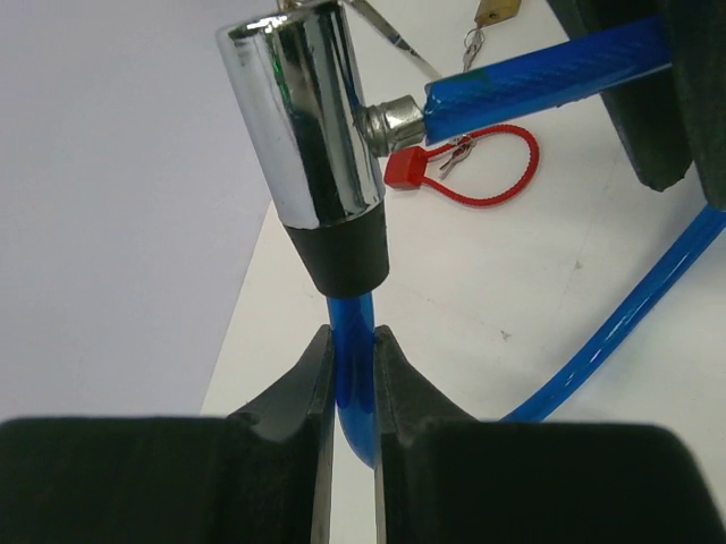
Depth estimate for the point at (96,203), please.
Roughly 50.1 cm.
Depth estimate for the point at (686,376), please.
Roughly 20.0 cm.
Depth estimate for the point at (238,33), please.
Roughly 7.0 cm.
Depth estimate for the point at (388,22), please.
Roughly 48.1 cm.
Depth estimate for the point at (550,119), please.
Roughly 29.0 cm.
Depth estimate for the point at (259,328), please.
Roughly 55.7 cm.
